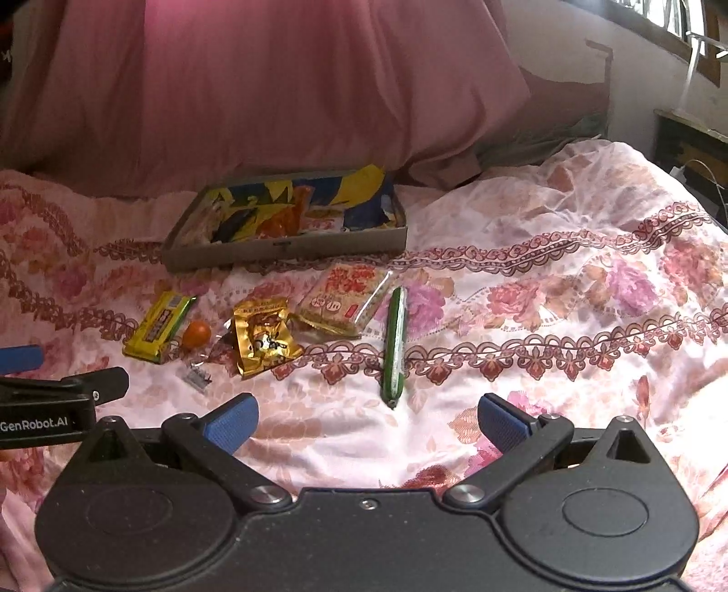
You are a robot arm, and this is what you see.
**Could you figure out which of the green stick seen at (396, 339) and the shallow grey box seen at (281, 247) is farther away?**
the shallow grey box

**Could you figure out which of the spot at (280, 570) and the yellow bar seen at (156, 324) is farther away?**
the yellow bar seen at (156, 324)

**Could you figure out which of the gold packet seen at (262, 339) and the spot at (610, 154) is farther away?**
the spot at (610, 154)

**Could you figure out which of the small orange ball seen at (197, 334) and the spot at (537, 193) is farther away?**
the spot at (537, 193)

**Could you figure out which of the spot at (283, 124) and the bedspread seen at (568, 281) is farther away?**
the spot at (283, 124)

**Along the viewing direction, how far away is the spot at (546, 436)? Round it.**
8 cm

